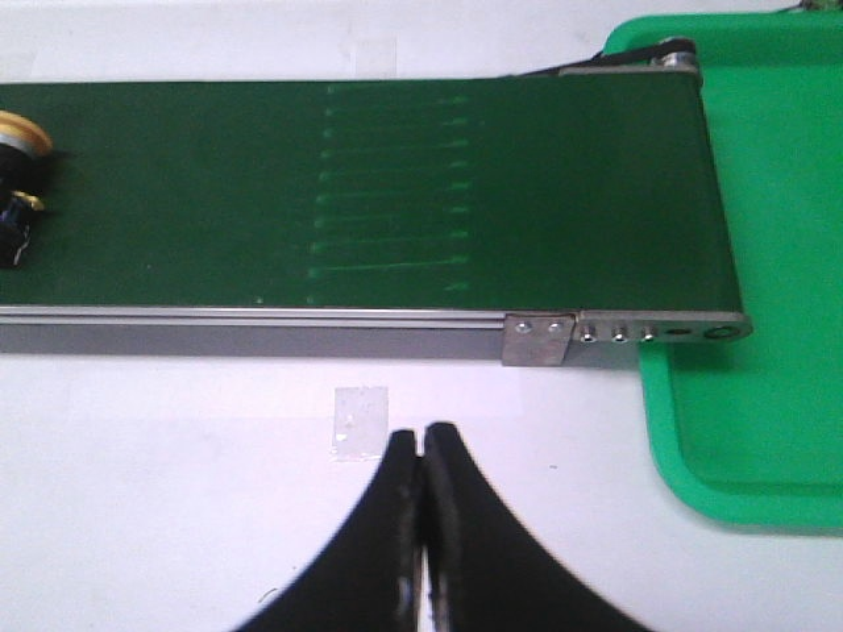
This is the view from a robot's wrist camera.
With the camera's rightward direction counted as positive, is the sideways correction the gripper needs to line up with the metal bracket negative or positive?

Positive

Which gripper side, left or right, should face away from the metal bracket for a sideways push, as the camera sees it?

Left

